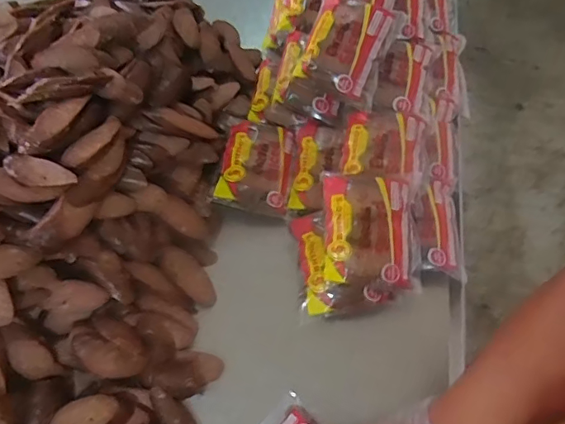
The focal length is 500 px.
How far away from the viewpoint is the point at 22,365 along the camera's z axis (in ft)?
1.86

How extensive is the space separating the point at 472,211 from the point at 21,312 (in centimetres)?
129.3

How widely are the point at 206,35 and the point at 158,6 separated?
8.2 cm

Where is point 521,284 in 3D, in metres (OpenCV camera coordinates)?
(0.673, 0.204, 1.396)

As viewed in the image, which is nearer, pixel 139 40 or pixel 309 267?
pixel 309 267

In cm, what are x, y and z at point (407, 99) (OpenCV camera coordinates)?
(16.9, -15.1, 66.9)

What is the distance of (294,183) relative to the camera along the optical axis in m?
0.67

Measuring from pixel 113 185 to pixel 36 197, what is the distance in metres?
0.08

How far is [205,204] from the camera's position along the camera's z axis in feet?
2.15

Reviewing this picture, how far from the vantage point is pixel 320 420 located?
22.78 inches

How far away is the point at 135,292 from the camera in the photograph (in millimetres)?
601

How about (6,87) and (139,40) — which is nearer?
(6,87)

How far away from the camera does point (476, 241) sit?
4.980 feet

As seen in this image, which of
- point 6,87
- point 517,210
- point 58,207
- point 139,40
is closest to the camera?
point 58,207

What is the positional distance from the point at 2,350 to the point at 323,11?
57.4 cm

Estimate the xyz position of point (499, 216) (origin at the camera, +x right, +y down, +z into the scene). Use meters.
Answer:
(0.661, 0.012, 1.513)

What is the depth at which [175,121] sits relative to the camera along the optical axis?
24.63 inches

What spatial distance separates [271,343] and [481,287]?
988mm

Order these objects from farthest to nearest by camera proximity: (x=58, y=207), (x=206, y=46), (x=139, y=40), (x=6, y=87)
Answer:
(x=206, y=46)
(x=139, y=40)
(x=6, y=87)
(x=58, y=207)

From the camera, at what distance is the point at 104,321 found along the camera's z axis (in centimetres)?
58.8

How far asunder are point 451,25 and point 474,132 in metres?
0.96

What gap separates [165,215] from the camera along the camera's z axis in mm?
620

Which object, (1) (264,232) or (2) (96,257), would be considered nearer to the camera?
(2) (96,257)
